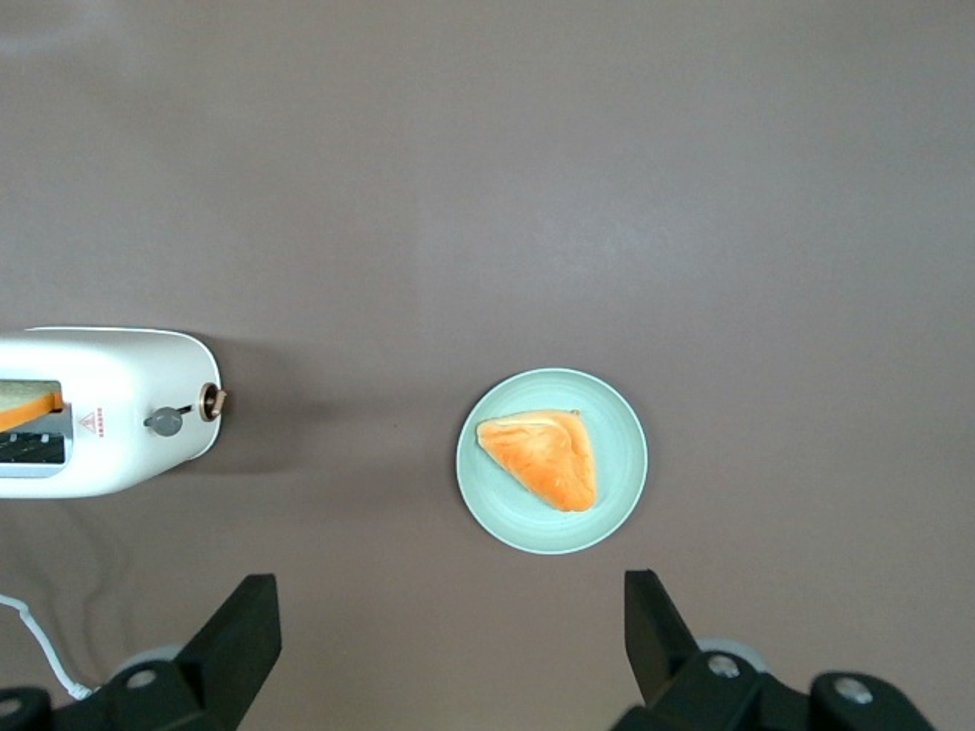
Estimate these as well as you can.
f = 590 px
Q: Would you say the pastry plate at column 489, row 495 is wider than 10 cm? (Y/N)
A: Y
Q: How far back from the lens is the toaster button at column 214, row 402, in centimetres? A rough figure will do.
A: approximately 58 cm
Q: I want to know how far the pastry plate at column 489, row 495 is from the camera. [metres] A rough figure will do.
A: approximately 0.62 m
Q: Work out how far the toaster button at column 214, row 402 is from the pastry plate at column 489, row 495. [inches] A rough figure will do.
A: approximately 12 in
